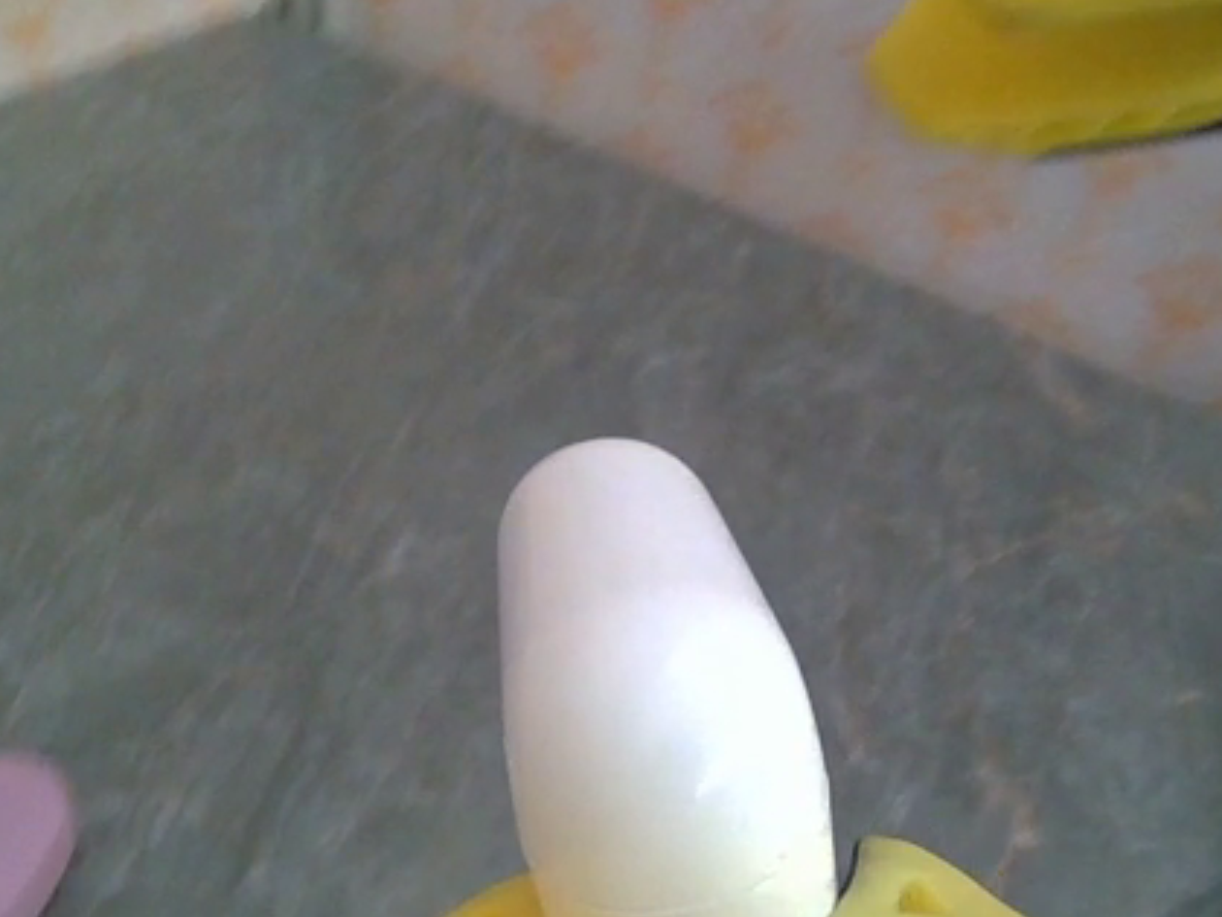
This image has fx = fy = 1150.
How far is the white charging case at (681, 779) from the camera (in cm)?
7.8
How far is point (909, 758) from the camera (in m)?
0.42
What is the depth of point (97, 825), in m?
0.34
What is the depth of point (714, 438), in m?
0.54
